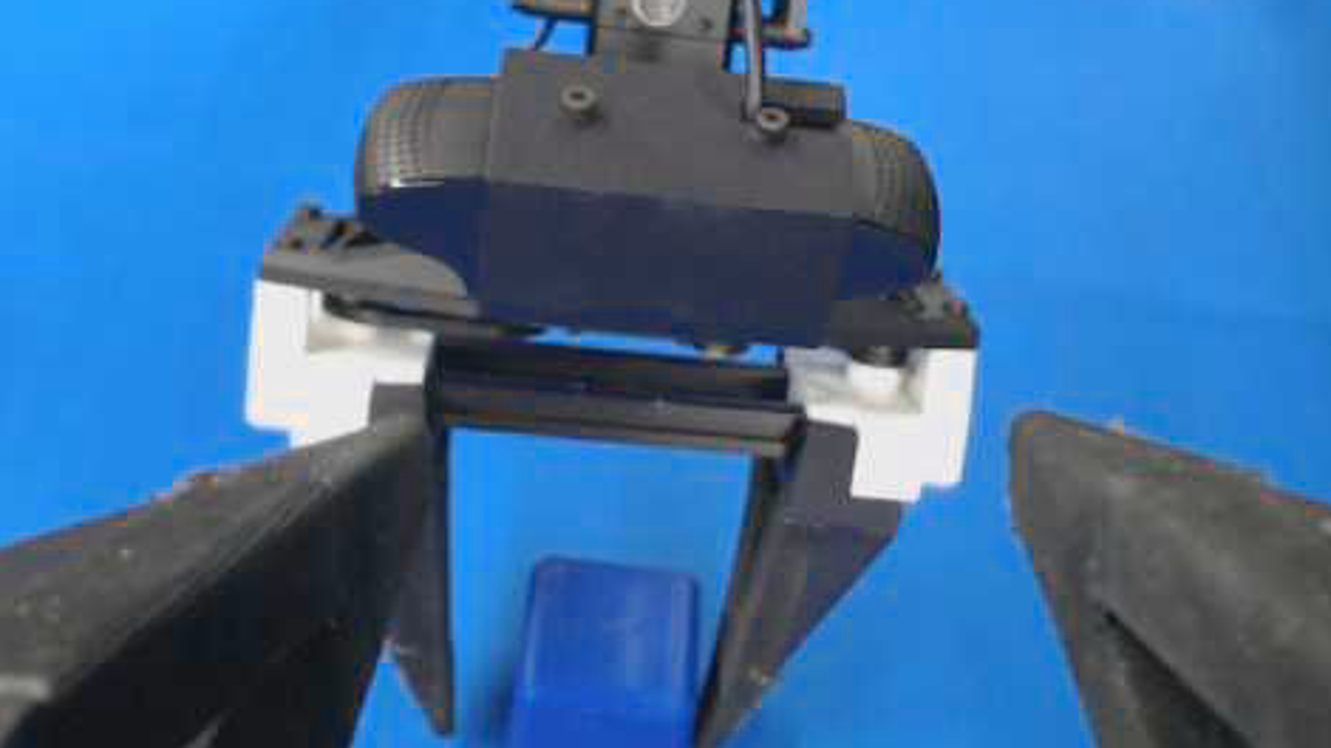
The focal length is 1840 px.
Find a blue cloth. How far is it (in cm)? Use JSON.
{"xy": [1267, 211], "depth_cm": 63.2}
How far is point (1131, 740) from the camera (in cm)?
12.9
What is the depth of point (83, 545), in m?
0.112
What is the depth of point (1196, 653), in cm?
11.3
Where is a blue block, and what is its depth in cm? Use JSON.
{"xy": [607, 672], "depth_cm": 39.5}
